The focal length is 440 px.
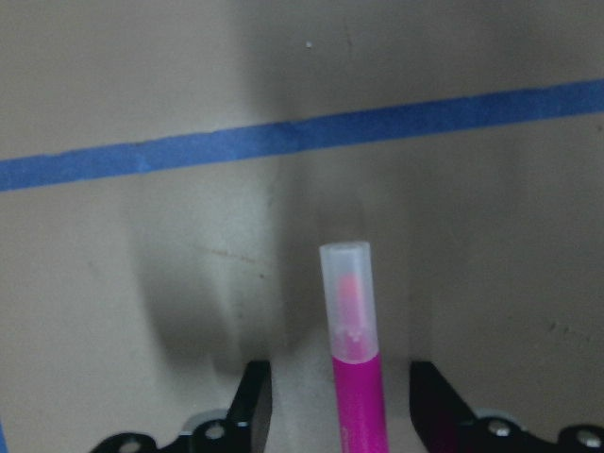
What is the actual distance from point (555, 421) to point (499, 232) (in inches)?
2.79

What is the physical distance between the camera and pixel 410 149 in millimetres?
140

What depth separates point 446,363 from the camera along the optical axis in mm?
150

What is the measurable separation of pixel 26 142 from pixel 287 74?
0.088 metres

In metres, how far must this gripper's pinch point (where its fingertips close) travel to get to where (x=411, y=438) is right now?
0.031

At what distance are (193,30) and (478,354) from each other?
14.1cm

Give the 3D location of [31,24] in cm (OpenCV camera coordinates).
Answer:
(-8.6, -6.4, 13.7)

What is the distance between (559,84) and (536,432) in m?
0.118

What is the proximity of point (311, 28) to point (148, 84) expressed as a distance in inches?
2.13

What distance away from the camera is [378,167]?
0.462 ft

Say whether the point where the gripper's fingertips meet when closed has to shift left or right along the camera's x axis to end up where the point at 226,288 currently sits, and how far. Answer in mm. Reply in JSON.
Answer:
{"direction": "left", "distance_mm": 39}

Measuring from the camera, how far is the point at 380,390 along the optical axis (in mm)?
143

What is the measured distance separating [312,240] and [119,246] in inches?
2.55

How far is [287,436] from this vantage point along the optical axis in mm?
155

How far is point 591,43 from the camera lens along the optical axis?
13.4cm

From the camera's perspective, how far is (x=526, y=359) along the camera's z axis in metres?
0.149

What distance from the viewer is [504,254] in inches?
5.68

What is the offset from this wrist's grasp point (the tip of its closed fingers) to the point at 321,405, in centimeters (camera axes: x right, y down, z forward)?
(-0.7, 0.5, -0.7)

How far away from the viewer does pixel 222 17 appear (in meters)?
0.135

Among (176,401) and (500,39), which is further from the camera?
(176,401)

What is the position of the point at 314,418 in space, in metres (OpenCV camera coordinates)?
(0.004, 0.067, 0.154)

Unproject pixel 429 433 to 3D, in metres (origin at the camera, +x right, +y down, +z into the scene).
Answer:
(0.039, 0.064, 0.136)
